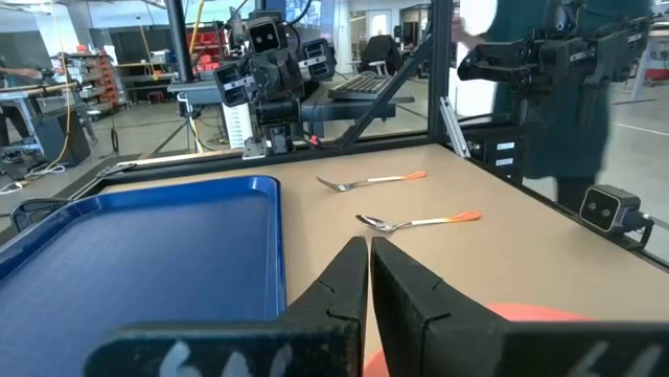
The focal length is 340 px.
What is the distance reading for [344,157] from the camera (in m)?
0.775

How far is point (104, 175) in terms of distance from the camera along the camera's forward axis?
75.6cm

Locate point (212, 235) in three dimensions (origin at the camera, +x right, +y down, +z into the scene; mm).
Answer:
(-178, 61, 481)

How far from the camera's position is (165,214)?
0.563 metres

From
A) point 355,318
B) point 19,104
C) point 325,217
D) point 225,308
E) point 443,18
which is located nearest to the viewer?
point 355,318

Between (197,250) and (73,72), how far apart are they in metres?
5.545

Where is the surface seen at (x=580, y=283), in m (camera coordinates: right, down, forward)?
(0.243, 0.091, 0.336)

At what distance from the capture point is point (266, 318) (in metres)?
0.316

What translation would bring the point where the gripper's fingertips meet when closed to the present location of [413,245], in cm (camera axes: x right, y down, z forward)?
(8.3, 4.7, 31.1)

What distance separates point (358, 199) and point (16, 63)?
5.852m

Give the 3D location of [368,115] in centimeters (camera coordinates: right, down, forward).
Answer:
(7.0, -17.5, 77.5)

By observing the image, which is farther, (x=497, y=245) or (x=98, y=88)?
(x=98, y=88)

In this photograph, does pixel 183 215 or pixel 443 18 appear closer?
pixel 183 215

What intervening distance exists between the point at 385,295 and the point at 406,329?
0.015m

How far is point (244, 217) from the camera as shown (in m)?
0.528

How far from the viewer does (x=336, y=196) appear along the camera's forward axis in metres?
0.576

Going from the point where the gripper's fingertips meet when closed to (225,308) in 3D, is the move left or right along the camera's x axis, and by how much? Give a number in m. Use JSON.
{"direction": "left", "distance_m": 0.123}

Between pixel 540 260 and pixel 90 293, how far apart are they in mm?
506

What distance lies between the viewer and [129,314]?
1.113ft

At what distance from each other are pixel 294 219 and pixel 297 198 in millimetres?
81

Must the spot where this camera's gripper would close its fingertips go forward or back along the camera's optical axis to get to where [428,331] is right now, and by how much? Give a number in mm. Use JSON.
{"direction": "back", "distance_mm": 53}

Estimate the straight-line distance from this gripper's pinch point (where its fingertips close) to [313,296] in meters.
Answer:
0.045

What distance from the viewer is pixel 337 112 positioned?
1084mm

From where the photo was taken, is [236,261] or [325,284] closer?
[325,284]

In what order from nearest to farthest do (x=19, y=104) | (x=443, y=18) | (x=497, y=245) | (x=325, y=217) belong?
(x=497, y=245) < (x=325, y=217) < (x=443, y=18) < (x=19, y=104)

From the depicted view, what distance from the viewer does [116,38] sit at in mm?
4716

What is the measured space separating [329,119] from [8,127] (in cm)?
524.3
